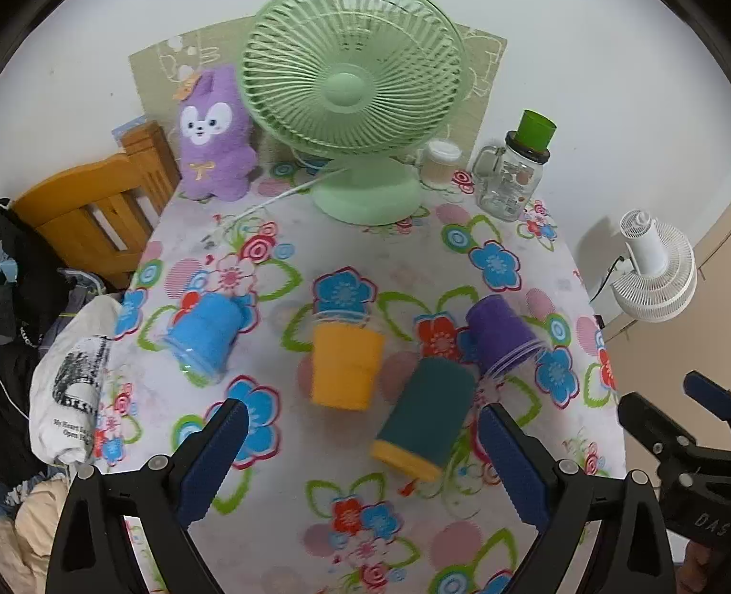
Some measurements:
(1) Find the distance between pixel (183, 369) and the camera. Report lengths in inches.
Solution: 11.2 in
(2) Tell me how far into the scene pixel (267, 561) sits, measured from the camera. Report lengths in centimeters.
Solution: 18.6 cm
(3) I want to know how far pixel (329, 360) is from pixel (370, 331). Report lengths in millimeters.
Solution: 43 mm
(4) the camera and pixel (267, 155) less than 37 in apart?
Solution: Yes
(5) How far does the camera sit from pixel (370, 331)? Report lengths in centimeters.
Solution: 25.6 cm
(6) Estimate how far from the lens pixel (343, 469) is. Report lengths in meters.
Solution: 0.247 m
